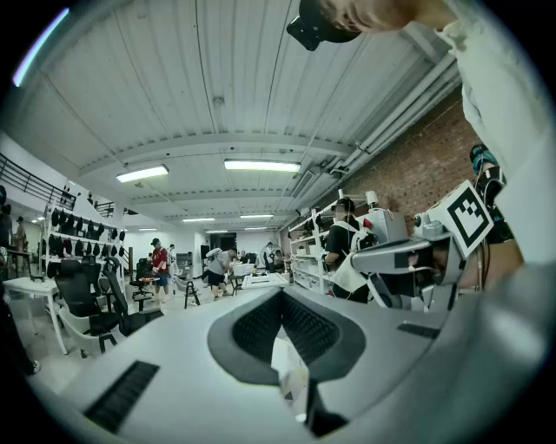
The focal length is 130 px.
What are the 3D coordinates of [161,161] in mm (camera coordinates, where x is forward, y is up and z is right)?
(1820, 1119, -2144)

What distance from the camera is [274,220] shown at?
4910 mm

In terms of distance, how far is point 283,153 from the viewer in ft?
7.17

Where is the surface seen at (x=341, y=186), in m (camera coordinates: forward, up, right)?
(2.673, 0.779, 1.443)

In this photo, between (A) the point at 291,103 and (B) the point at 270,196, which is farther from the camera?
(B) the point at 270,196

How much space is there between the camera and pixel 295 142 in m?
1.78

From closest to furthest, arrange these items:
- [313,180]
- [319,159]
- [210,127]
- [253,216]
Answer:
[210,127], [319,159], [313,180], [253,216]

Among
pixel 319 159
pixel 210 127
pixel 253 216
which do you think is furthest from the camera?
pixel 253 216

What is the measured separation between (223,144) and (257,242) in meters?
3.89

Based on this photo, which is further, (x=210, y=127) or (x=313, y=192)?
(x=313, y=192)

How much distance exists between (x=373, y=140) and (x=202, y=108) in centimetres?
227.2

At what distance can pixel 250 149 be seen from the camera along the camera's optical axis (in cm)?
201.5

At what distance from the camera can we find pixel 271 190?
3593mm

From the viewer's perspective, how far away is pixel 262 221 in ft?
15.88

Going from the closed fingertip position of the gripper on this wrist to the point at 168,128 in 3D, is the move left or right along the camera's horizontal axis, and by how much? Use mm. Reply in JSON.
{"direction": "left", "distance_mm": 1509}

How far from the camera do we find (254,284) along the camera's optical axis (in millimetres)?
1596

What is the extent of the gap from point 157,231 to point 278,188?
512.2 cm

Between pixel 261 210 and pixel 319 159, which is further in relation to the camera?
pixel 261 210

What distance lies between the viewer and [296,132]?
1738 millimetres

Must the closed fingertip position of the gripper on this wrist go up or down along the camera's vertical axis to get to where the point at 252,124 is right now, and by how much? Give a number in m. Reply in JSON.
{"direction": "up", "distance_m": 1.409}

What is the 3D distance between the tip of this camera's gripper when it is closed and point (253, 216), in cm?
444.3

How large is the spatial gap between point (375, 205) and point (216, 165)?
2936mm

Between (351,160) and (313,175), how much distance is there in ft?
2.60

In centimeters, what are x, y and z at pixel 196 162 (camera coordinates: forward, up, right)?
(210.8, 111.8, -150.4)

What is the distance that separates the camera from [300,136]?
5.986 ft

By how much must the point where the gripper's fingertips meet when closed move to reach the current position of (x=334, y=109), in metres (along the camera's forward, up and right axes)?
(1.229, 1.556, 0.755)

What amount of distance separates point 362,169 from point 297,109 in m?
1.54
